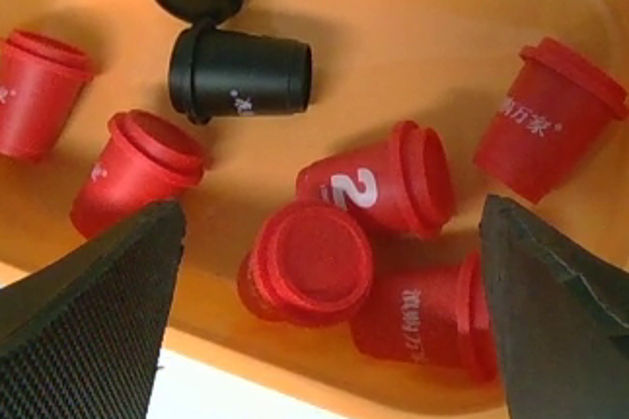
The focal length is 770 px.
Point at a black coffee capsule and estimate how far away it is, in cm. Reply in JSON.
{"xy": [232, 75], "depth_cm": 25.3}
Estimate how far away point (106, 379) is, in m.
0.10
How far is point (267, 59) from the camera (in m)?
0.25
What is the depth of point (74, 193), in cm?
28.4
